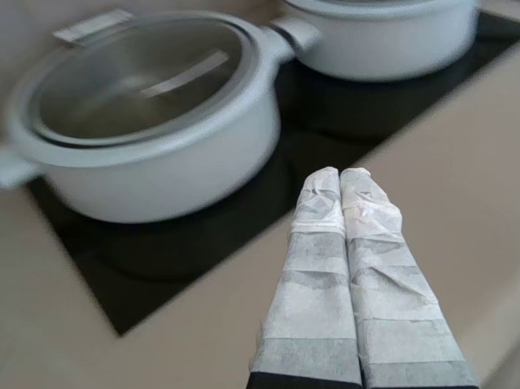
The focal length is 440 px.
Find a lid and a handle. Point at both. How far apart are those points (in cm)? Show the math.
Lid: at (137, 84), depth ≈ 68.0 cm
Handle: at (8, 167), depth ≈ 48.6 cm
Gap across the image ≈ 16.6 cm
Depth gap = 68.0 − 48.6 = 19.4 cm
Distance = √(gap across the image² + depth gap²) = √(16.6² + 19.4²) = 25.5 cm
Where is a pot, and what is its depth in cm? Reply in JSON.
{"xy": [140, 157], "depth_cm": 44.2}
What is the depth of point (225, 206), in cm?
55.4
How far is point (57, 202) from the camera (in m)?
0.584
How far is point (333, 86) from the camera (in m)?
0.715
